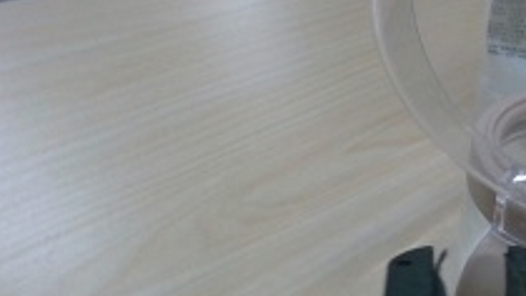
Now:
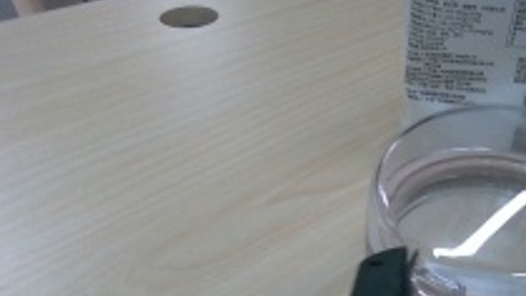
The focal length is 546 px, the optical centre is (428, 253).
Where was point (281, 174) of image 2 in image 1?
[359, 126]
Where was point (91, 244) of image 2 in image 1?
[185, 180]
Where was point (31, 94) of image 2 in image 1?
[124, 47]
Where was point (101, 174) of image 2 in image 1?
[191, 119]
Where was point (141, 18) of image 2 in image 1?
out of view
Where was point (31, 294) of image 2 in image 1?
[134, 221]
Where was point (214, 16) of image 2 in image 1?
out of view
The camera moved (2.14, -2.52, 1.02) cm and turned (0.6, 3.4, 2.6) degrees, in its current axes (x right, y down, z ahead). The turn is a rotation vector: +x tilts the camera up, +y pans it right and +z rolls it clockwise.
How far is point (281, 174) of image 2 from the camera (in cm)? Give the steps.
Same point in image 1: (359, 126)
Lens distortion: small
With the camera's turn undone = (359, 126) rotated by (-0.6, -3.4, -2.6) degrees = (320, 135)
Shift in x = 320 - 281 = 39 px
Pixels from centre = 320 - 428 = -108 px
Depth = (focal length * move right - pixels from centre * move ahead) / shift = (546 * 2.14 - (-108) * 1.02) / 39 = (1168.44 - (-110.16)) / 39 = 1278.6 / 39 = 32.8 cm
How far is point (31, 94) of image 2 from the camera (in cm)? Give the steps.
Same point in image 1: (124, 47)
Lens distortion: too large to triangulate
Depth ~ 36.6 cm
